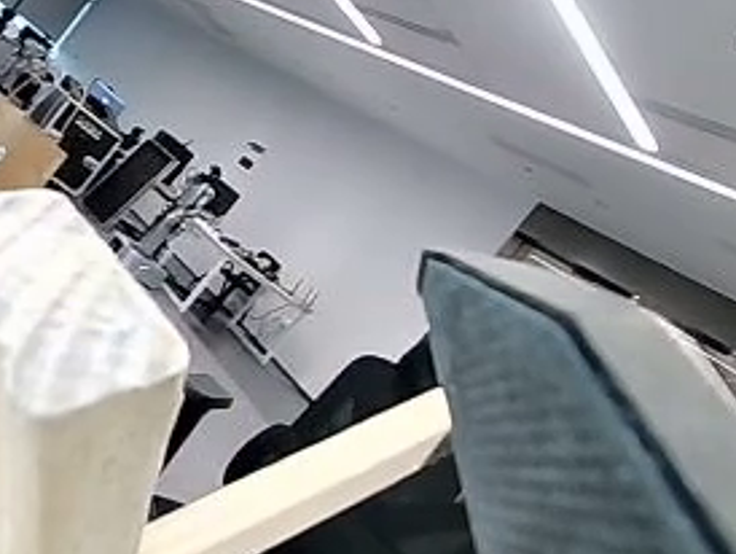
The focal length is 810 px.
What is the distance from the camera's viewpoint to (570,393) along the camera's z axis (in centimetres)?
7.2

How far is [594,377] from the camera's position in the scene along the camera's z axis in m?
0.07

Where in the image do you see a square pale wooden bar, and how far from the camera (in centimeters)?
(41,466), 10.4 centimeters

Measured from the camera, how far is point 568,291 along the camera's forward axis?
79 millimetres

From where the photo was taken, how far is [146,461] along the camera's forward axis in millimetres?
117

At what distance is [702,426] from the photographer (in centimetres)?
6.6

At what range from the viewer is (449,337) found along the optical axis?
0.312 ft

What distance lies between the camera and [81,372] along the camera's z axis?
0.330 ft

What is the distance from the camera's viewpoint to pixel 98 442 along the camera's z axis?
4.15 inches

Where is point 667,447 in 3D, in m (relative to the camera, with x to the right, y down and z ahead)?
(0.020, 0.012, 0.063)
